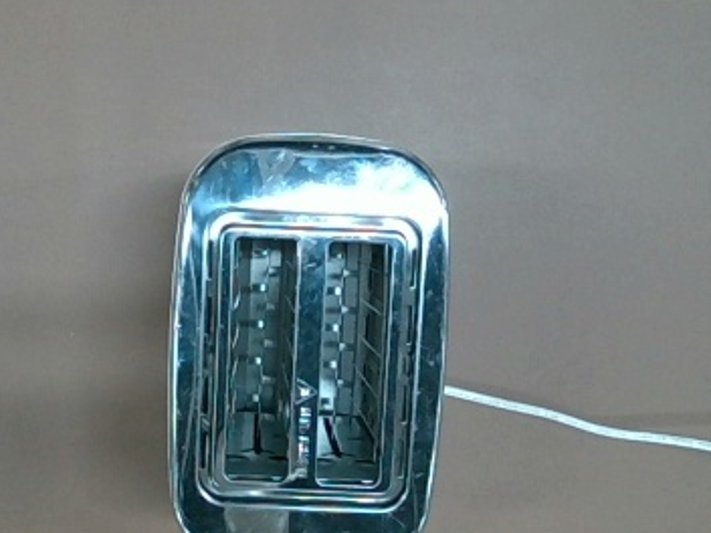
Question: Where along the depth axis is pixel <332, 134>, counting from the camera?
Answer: around 60.5 centimeters

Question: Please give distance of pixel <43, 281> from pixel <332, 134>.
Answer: around 25.2 centimeters

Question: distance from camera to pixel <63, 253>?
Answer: around 58.7 centimeters

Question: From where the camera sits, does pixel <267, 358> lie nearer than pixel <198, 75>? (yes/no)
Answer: yes

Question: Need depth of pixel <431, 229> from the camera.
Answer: around 44.0 centimeters

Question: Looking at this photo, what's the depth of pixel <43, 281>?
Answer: around 58.6 centimeters

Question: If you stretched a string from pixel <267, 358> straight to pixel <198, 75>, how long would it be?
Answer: around 23.8 centimeters

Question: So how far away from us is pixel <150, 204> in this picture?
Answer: around 59.2 centimeters

